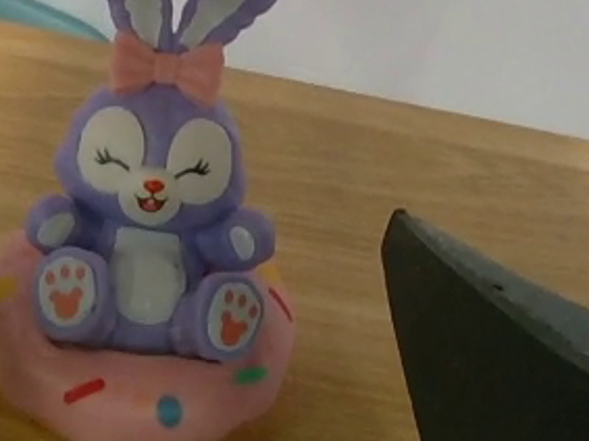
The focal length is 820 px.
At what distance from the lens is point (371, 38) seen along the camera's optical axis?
57.1cm

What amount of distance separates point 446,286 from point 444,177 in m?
0.118

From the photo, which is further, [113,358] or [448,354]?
[113,358]

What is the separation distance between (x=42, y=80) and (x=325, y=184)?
0.286ft

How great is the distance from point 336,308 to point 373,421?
28mm

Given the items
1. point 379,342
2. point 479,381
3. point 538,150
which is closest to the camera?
point 479,381

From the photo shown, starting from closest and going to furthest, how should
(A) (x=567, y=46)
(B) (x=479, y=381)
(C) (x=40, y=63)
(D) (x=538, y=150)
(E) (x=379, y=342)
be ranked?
(B) (x=479, y=381) < (E) (x=379, y=342) < (C) (x=40, y=63) < (D) (x=538, y=150) < (A) (x=567, y=46)

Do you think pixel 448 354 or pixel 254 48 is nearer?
pixel 448 354

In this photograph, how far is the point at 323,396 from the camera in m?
0.177

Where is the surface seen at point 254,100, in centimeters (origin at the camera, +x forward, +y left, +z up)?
(24.4, 1.2, 3.6)

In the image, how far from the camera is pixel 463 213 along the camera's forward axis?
8.98 inches

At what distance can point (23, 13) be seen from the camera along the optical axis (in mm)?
581

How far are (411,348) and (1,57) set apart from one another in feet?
0.510

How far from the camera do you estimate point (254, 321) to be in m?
0.152

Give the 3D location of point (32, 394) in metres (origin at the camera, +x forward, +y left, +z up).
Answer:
(0.145, 0.047, -0.031)

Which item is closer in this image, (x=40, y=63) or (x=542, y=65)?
(x=40, y=63)

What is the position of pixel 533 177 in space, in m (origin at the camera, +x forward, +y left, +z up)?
(0.246, -0.068, 0.013)

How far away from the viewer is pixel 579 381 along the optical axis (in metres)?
0.088

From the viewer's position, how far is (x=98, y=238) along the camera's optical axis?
0.154m

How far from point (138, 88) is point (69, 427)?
6.3 cm

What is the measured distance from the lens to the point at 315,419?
17.3 cm

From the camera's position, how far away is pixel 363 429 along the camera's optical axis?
0.174m
